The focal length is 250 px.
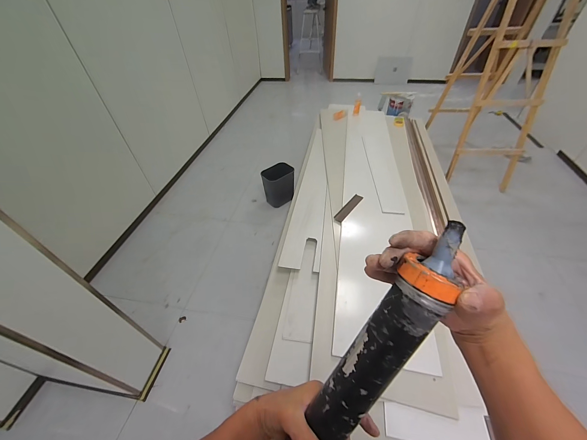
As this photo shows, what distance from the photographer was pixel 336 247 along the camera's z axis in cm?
143.8

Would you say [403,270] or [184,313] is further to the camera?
[184,313]

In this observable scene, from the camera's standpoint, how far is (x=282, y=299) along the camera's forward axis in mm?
1311

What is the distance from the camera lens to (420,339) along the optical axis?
23.7 cm

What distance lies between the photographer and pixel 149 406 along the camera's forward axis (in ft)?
4.212

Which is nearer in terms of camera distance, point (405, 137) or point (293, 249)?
point (293, 249)

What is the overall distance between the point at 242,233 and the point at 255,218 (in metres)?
0.191

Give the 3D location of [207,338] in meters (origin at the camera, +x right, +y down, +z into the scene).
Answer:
(-0.528, 0.732, 1.539)

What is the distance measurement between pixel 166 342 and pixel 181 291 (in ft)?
1.138

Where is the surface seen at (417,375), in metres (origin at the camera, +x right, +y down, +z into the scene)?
(0.499, 0.627, 1.004)

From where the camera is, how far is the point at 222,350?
1491 millimetres

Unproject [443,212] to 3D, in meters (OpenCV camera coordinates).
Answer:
(1.103, -0.057, 1.837)

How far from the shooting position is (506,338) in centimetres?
26.9

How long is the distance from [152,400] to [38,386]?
592mm

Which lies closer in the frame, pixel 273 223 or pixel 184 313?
pixel 184 313

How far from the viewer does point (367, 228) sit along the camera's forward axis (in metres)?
1.528

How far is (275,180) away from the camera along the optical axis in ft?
7.312

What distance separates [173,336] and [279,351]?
2.515 feet

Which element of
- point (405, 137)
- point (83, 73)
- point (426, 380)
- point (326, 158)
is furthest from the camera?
point (405, 137)

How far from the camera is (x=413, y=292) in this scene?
23.2 cm

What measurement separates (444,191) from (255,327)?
5.827ft

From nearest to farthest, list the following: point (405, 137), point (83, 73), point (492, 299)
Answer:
point (492, 299), point (83, 73), point (405, 137)

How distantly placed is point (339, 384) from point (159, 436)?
1.505 metres
